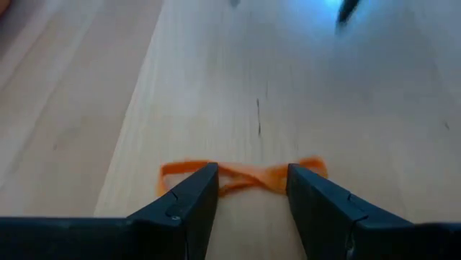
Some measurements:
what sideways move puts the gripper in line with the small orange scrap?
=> left 0.3 cm
